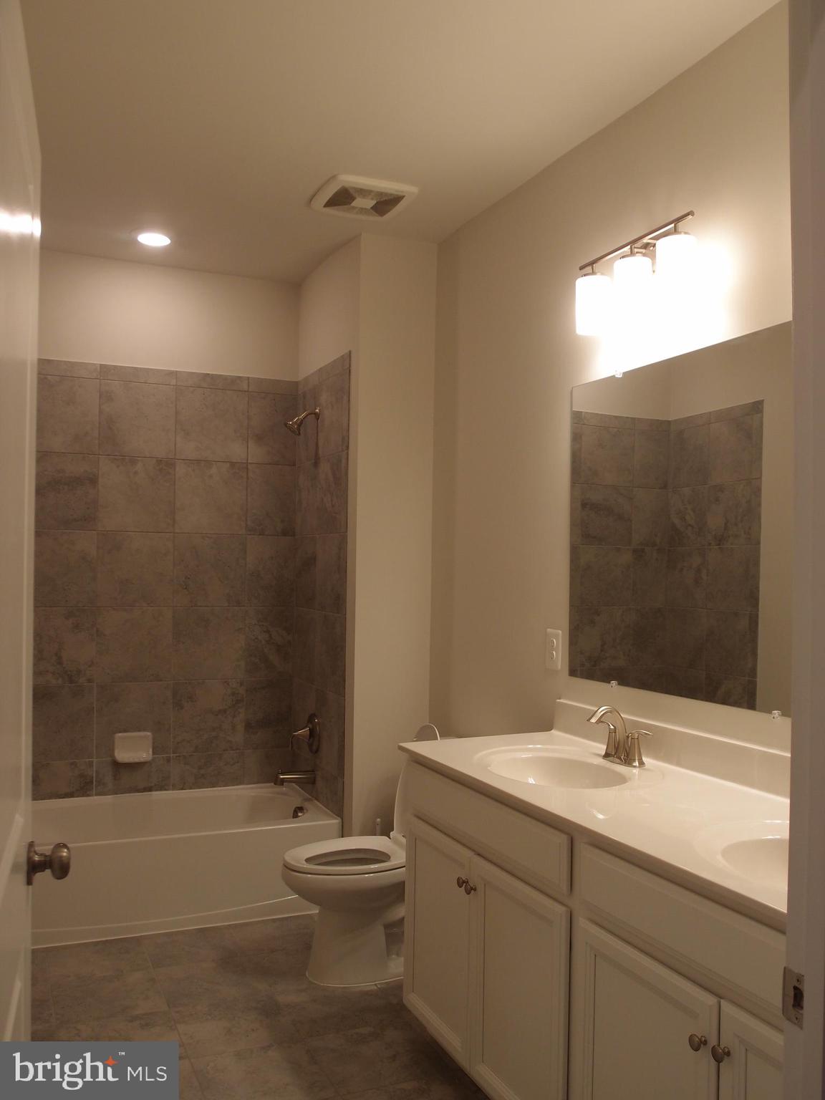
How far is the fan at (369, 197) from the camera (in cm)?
341.5
